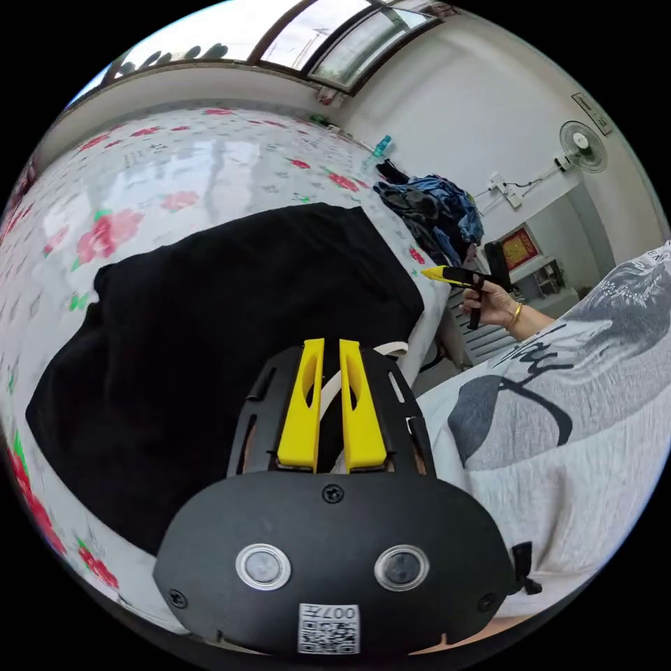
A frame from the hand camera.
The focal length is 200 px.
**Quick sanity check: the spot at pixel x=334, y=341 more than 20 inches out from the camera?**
no

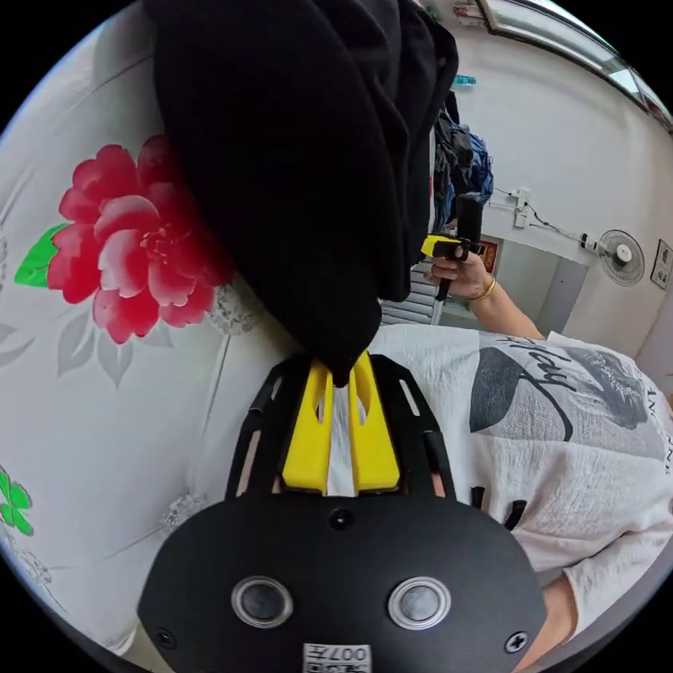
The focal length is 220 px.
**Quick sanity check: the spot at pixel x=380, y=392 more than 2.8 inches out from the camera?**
yes

